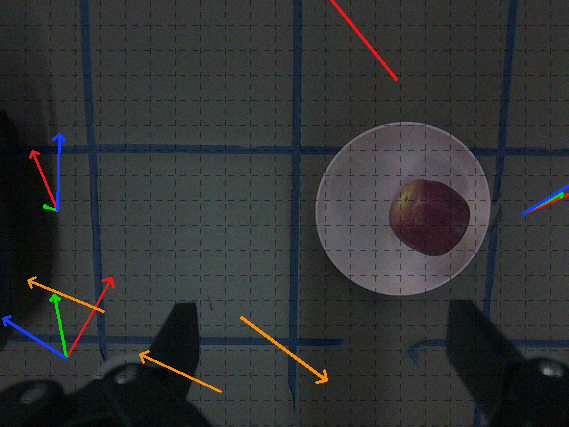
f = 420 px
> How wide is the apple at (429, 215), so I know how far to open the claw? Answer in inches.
3.2
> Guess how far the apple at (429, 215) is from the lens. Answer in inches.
16.4
